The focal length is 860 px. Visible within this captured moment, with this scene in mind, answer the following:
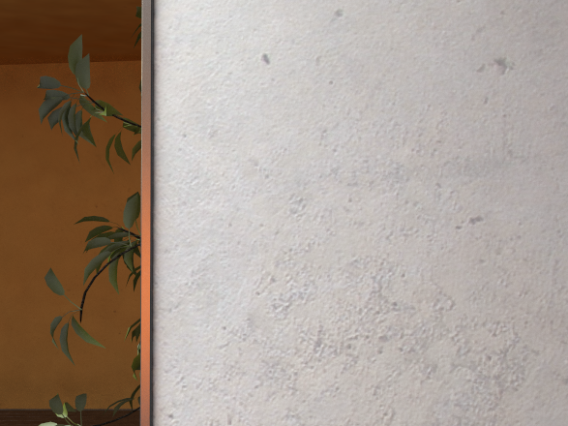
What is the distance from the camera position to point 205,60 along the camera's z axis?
1605 millimetres

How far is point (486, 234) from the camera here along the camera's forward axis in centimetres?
151

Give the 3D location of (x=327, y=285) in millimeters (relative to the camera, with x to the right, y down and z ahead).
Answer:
(79, 130, 1554)

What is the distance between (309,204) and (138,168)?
618 centimetres

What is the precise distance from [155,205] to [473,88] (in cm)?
62

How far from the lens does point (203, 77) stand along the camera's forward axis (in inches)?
63.1

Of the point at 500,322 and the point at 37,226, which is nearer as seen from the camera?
the point at 500,322

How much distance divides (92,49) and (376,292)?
20.0 ft

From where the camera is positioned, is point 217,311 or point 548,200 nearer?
point 548,200

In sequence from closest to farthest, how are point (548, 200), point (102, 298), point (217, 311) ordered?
point (548, 200) < point (217, 311) < point (102, 298)

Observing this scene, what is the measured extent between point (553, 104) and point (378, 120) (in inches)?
12.4

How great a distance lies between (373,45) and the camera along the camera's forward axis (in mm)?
1551

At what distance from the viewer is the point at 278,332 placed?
1.57 meters

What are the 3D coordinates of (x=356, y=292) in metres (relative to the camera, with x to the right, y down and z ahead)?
(0.13, 0.14, 1.54)

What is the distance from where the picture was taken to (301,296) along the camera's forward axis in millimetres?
1560

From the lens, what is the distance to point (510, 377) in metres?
1.49

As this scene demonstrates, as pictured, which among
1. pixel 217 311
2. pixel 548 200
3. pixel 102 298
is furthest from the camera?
pixel 102 298

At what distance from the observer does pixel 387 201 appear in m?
1.54

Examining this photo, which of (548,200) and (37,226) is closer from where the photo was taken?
(548,200)

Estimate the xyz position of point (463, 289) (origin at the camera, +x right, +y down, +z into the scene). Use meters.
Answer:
(0.32, 0.14, 1.51)

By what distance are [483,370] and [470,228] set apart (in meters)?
0.25

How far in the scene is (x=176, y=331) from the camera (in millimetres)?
1598

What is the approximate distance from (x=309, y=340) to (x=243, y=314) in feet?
0.42
